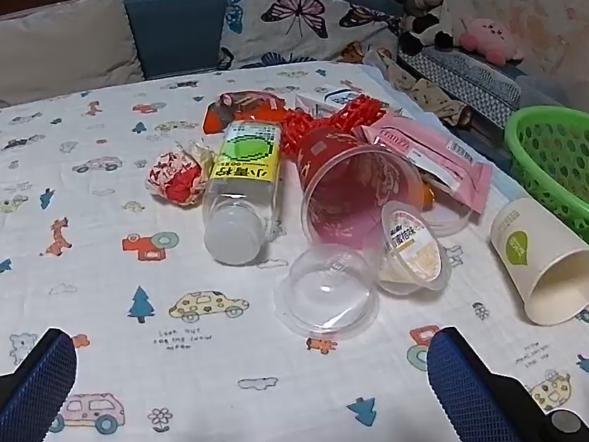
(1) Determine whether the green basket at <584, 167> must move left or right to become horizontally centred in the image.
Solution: Left
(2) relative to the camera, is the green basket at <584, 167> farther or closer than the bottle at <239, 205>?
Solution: Farther
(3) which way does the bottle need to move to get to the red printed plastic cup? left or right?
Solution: Right
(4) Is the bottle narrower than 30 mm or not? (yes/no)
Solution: No
